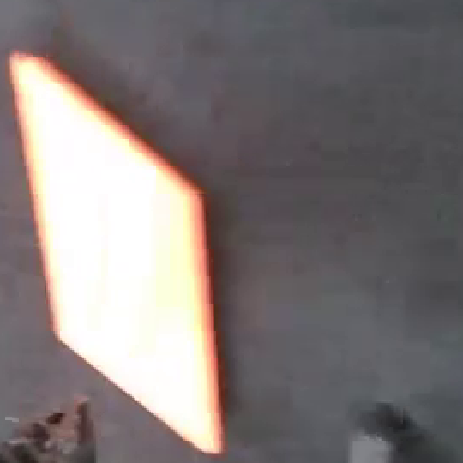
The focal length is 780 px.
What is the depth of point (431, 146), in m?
0.132
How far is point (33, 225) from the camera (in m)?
0.143
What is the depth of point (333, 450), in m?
0.153
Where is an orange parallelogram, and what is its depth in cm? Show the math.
Location: (119, 215)
Endpoints: (45, 265), (204, 238)
Apparent span = sqrt((204 - 45)^2 + (265 - 238)^2) = 161 px
Real span: about 3.0 cm
Distance from the camera = focal length * real span / apparent span = 780 * 3.0 / 161 = 14.5 cm
